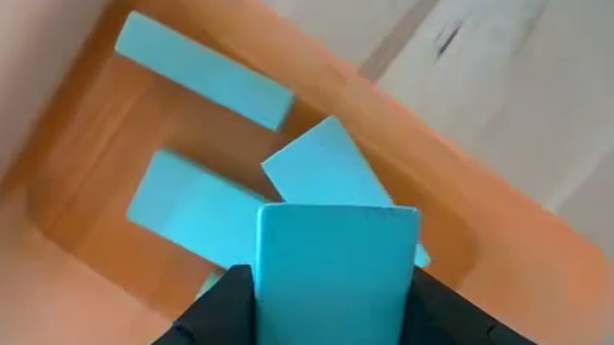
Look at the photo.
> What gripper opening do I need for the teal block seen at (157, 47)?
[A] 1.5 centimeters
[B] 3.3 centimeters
A
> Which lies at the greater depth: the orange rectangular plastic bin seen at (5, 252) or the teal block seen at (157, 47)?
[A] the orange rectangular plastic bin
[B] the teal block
A
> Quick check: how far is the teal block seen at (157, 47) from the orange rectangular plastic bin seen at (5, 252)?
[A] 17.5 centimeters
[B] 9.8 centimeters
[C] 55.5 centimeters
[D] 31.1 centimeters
B
